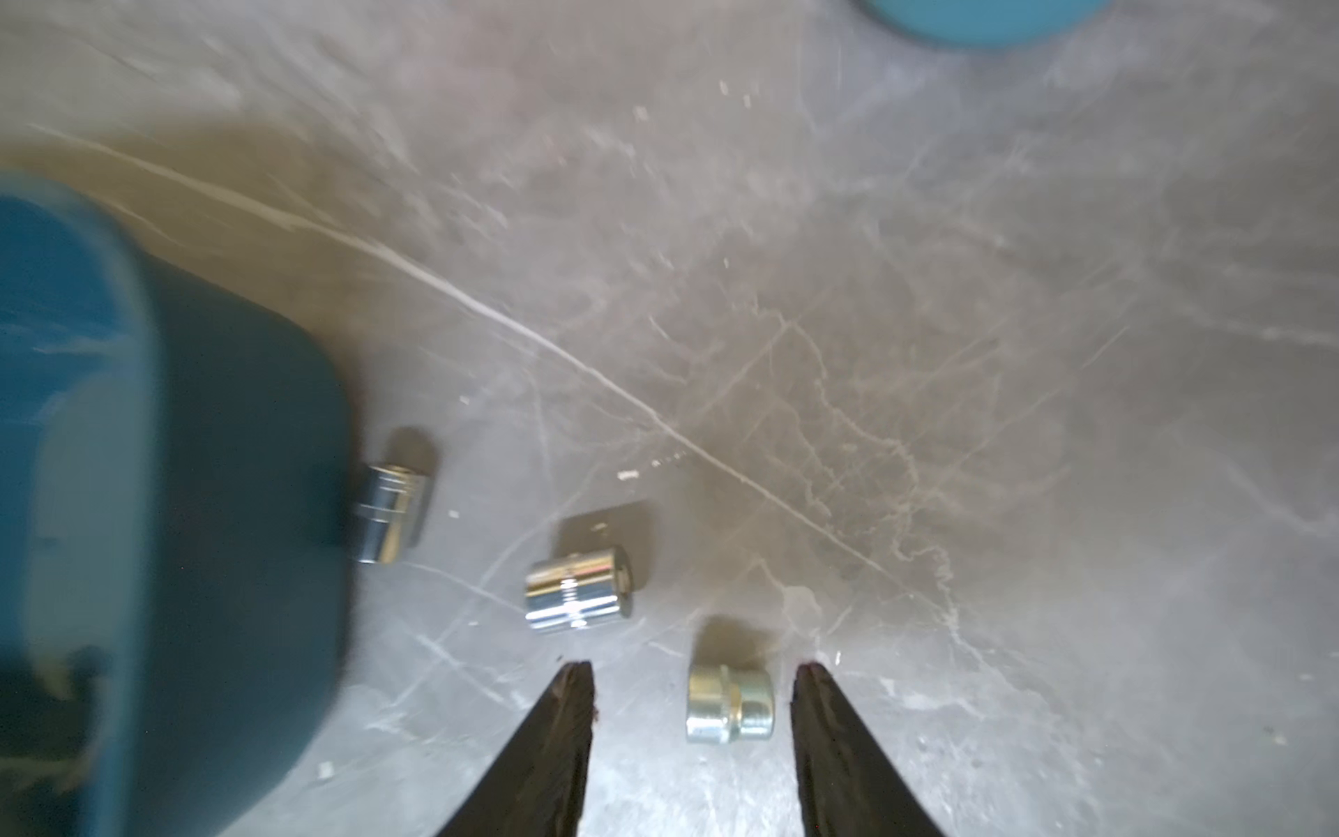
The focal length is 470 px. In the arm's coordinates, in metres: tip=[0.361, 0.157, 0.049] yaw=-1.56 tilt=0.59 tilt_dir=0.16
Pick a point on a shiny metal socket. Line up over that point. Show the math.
Shiny metal socket: at (732, 707)
Going straight down, the gripper lands at: (697, 621)
Gap right in the image ≈ 0.010 m
Gap up in the image ≈ -0.019 m
Image right, in the arm's axes = (cos(yaw), sin(yaw)) = (cos(-1.56), sin(-1.56)) = (0.011, -1.000)
Image up, in the arm's axes = (-sin(yaw), cos(yaw)) = (1.000, 0.011)
Move = gap right × image right + gap up × image up = 0.010 × (0.011, -1.000) + (-0.019) × (1.000, 0.011) = (-0.019, -0.010) m
New position = tip + move = (0.361, 0.157) + (-0.019, -0.010) = (0.342, 0.147) m
Length of the move = √((-0.019)² + (-0.010)²) = 0.021 m
Already lined up (within 0.02 m)? 0.021 ≥ 0.02, so no
